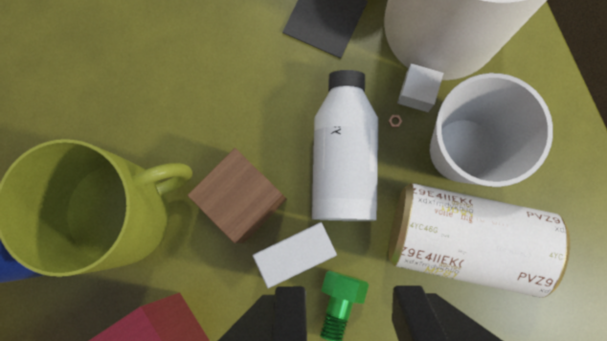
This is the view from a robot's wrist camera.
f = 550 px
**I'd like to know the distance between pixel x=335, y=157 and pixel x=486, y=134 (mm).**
139

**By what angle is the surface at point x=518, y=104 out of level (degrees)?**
82

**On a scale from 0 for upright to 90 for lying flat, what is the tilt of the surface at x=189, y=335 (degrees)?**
0

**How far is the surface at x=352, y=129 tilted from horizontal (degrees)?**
10

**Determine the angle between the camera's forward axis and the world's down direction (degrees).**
8

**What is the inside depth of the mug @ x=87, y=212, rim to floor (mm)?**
98

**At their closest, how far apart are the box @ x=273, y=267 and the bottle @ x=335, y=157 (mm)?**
4

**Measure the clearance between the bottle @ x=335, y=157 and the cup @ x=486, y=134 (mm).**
43

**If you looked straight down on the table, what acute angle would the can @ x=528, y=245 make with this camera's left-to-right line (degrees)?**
12

